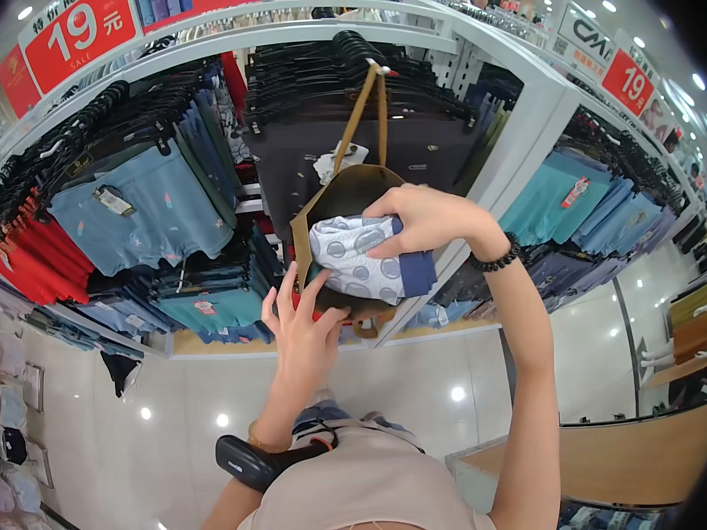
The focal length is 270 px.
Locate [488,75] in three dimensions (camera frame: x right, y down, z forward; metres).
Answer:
(0.307, -0.419, 0.440)

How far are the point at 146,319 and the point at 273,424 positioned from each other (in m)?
0.699

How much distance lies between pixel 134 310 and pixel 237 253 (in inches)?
15.06

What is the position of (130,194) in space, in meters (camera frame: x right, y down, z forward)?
(-0.316, -0.108, 0.285)

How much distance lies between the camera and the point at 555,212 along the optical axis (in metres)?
0.460

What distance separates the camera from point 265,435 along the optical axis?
0.290 meters

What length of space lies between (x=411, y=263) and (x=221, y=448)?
33.3 cm

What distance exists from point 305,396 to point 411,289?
0.170 m

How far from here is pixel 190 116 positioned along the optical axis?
296 mm

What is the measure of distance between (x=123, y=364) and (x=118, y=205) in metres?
1.508

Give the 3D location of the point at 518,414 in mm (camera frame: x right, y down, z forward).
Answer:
(194, 166, 236)

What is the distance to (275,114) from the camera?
0.265 m

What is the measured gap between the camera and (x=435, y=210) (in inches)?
8.72

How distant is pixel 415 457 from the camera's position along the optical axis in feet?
0.897

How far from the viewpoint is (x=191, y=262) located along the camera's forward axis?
0.615 metres

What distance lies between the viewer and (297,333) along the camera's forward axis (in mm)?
272

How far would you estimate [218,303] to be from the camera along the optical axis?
626 mm

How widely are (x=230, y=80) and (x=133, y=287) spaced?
0.589m
